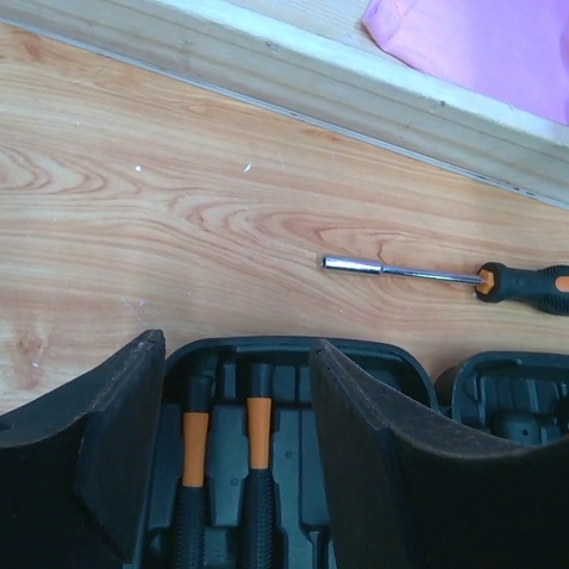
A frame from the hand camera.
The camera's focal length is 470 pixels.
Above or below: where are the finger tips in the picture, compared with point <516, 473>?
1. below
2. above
2
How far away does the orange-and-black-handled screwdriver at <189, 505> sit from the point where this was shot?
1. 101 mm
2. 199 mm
2
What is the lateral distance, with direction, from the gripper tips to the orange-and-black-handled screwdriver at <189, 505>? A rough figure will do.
20 mm to the left
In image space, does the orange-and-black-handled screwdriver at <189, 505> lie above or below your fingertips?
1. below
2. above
1
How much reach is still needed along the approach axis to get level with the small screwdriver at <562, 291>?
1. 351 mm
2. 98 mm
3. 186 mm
2
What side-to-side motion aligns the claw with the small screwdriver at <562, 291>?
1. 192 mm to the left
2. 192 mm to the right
2
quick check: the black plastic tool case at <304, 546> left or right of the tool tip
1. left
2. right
2
